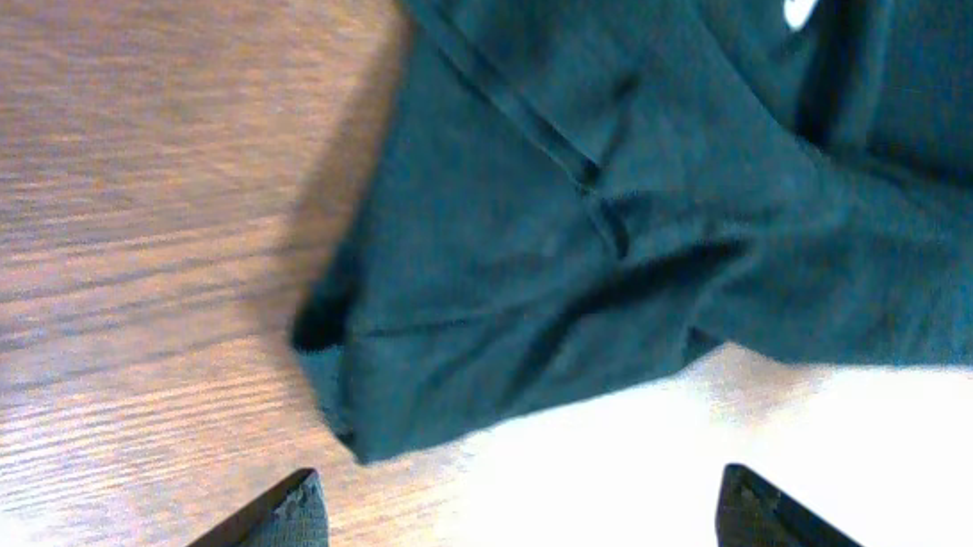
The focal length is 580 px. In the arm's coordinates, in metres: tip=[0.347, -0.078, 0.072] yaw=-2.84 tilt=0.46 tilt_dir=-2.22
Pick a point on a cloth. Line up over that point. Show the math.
Cloth: at (685, 177)
Where the gripper would land: (415, 352)
Offset right in the image: about 0.092 m
Offset up in the image: about 0.052 m
Image right, in the arm's axes = (cos(yaw), sin(yaw)) = (cos(-2.84), sin(-2.84)) = (-0.955, -0.297)
Image up, in the arm's axes = (-sin(yaw), cos(yaw)) = (0.297, -0.955)
Move = offset right * image right + offset up * image up = 0.092 * (-0.955, -0.297) + 0.052 * (0.297, -0.955) = (-0.072, -0.077) m
Target = tip + move = (0.347, -0.078) + (-0.072, -0.077) = (0.275, -0.155) m
Distance to move = sqrt((-0.072)^2 + (-0.077)^2) = 0.105 m
Already lined up (within 0.02 m)? 0.105 >= 0.02, so no
